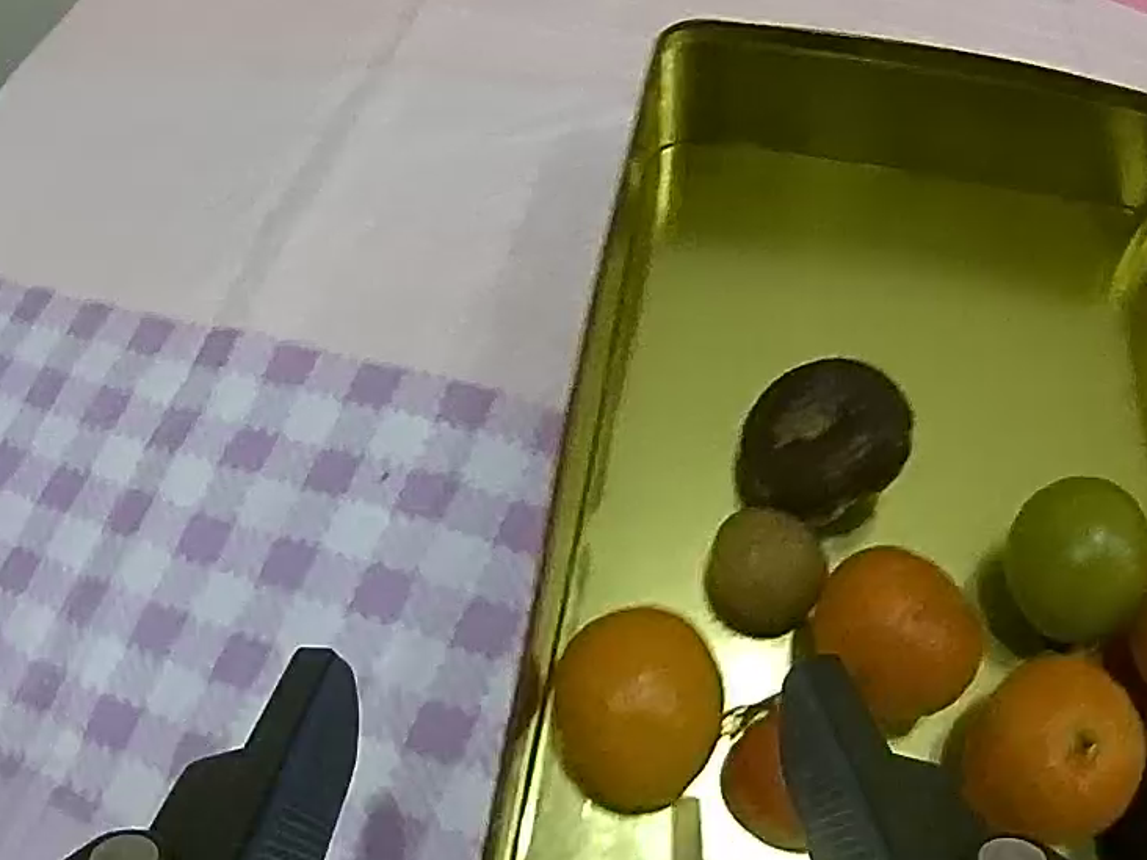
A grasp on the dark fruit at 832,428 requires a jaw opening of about 4 centimetres.
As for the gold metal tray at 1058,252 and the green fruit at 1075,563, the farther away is the gold metal tray.
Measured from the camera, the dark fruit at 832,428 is 21 centimetres away.
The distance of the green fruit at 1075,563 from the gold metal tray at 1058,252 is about 11 centimetres.
